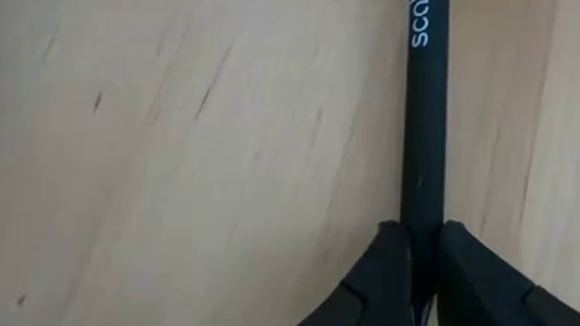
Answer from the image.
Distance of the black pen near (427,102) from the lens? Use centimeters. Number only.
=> 8.9
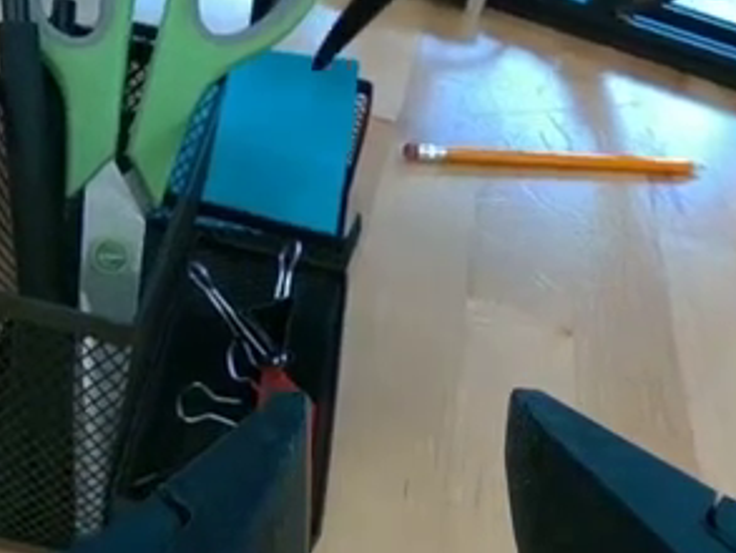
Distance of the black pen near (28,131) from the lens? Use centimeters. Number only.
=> 17.0
